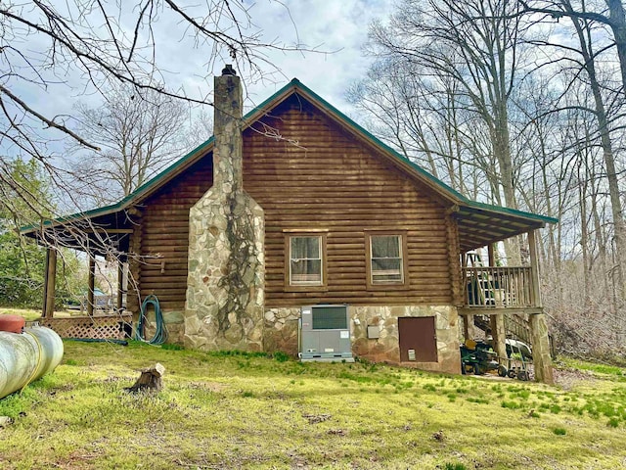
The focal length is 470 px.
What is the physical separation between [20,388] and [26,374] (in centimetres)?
21

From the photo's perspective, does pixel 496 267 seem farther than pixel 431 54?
No

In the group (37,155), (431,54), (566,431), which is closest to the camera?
(37,155)

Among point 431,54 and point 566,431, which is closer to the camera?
point 566,431

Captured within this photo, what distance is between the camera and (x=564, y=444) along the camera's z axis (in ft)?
21.9

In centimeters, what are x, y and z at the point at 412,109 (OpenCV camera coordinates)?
(544, -688, 2589)

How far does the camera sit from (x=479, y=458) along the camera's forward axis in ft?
19.0

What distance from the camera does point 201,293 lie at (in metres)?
12.5

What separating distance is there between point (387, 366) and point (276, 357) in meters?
2.93

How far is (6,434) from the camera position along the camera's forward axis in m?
5.45

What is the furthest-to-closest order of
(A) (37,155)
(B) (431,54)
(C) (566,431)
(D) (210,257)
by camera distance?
(B) (431,54)
(D) (210,257)
(C) (566,431)
(A) (37,155)

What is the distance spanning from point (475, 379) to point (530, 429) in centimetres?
493

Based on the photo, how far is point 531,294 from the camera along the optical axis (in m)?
13.2

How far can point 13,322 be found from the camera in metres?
6.96

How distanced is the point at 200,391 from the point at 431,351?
23.9 ft

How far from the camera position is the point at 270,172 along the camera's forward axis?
13.6m

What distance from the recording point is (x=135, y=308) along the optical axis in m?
13.2

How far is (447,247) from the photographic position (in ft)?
44.1

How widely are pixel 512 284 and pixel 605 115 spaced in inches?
218

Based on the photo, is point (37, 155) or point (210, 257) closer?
point (37, 155)

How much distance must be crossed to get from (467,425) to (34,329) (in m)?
7.11

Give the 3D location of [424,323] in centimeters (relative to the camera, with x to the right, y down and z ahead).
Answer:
(309, 246, 1316)

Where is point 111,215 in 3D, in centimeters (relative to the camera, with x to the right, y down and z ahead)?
(-605, -57, 1416)
